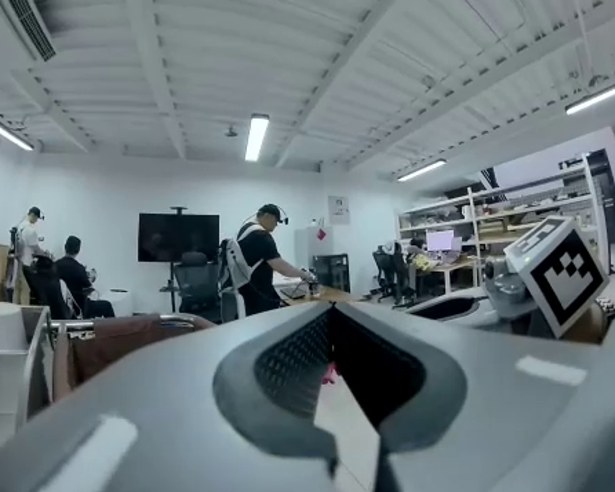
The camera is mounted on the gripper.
<question>Does the spot at column 458, row 342 fall at a range of less than 0.029m from the camera? Answer yes or no.</question>
<answer>no</answer>
<question>The spot at column 268, row 37 is it farther from camera than the spot at column 384, row 347? Answer yes or no.</question>
<answer>yes</answer>
<question>Can you tell how far the spot at column 276, row 61 is from the camera? Reply in plain English.</question>
<answer>The camera is 1.606m from the spot at column 276, row 61.</answer>
<question>Distance of the spot at column 309, row 47 from the lens? Reply in plain English.</question>
<answer>The depth is 1.451m.</answer>
<question>the camera and the spot at column 446, row 356 more than 0.04m apart? Answer yes or no.</question>
<answer>yes</answer>
<question>how far is the spot at column 384, row 347 from the spot at column 429, row 371 in real life
Reply in plain English.</question>
<answer>Roughly 0.023m.</answer>
<question>Estimate the camera's range to the spot at column 429, row 371. Reply in plain English.</question>
<answer>The spot at column 429, row 371 sits about 0.055m away.</answer>
<question>Distance from the spot at column 268, row 37 to the spot at column 446, row 356? Reply in plain English.</question>
<answer>Somewhere around 2.336m.</answer>
